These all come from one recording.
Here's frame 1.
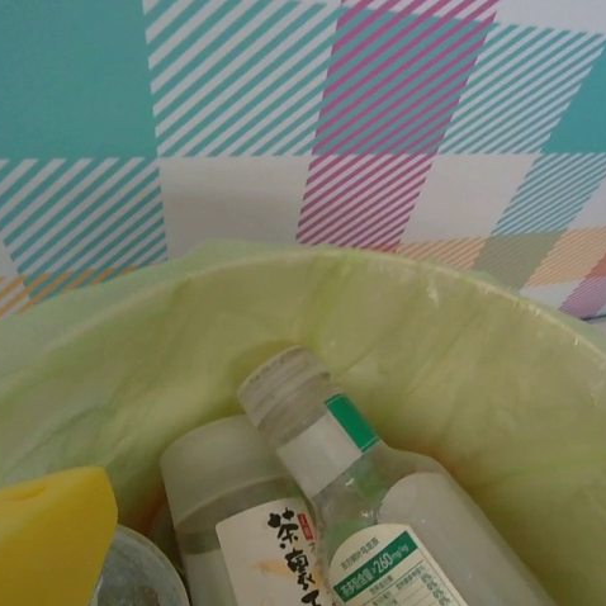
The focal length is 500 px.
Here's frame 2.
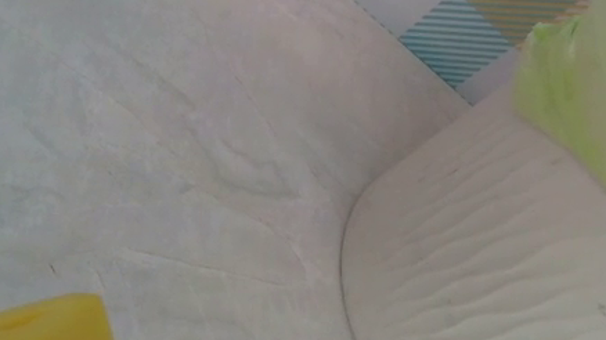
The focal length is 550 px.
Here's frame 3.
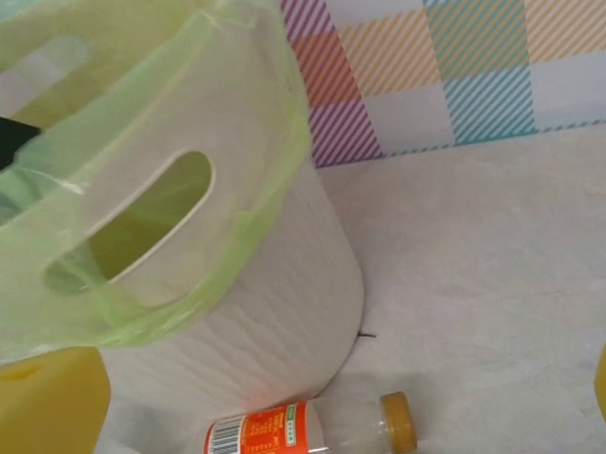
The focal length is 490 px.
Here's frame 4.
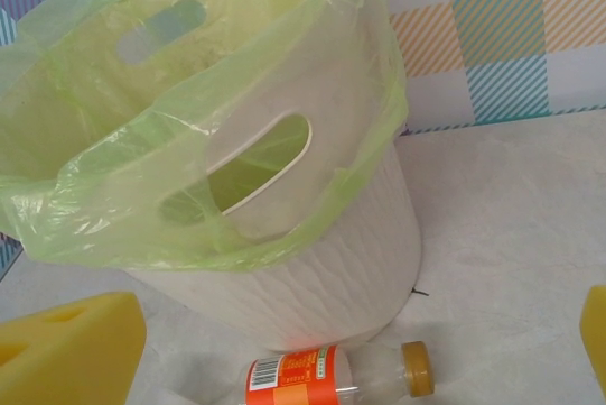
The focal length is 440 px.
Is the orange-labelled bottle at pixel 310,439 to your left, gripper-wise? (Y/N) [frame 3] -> Y
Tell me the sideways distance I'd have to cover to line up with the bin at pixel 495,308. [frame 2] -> 62 mm to the right
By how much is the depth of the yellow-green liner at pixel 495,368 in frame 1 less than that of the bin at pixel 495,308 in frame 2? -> 56 mm
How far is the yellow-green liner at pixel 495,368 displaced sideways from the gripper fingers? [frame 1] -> 61 mm to the right
